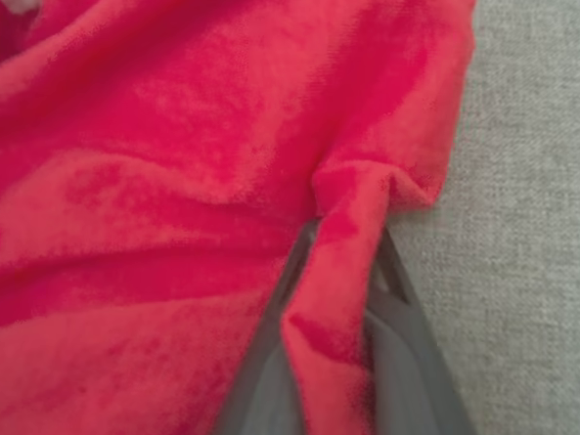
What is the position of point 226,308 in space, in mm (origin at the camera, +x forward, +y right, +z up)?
(95, -12, -17)

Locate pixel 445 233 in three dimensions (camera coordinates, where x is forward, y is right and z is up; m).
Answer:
(0.100, 0.034, -0.003)

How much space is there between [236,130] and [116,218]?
1.16 inches

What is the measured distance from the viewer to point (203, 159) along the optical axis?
10.3 cm

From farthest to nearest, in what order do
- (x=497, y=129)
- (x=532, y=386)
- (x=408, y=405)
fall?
(x=497, y=129) > (x=532, y=386) > (x=408, y=405)

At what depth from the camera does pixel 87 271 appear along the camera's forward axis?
0.104 metres

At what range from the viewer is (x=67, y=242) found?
102 millimetres

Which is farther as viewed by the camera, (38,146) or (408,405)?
(38,146)

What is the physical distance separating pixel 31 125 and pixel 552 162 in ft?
0.375

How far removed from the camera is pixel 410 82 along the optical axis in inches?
3.72

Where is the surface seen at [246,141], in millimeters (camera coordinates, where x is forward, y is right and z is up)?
(99, -8, 15)

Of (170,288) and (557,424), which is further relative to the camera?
(170,288)

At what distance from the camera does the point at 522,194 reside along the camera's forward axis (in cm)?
10.0

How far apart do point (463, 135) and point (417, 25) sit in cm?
3.0

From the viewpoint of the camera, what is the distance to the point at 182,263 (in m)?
0.102

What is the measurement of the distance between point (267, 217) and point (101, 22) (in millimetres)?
49

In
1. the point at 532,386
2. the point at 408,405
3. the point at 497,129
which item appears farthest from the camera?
the point at 497,129

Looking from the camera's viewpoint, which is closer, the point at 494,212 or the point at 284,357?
the point at 284,357

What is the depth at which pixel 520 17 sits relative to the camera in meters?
0.123

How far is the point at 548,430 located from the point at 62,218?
0.102 metres

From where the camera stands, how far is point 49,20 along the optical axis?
0.107m

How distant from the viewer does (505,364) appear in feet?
0.287

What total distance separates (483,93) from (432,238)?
0.042 meters
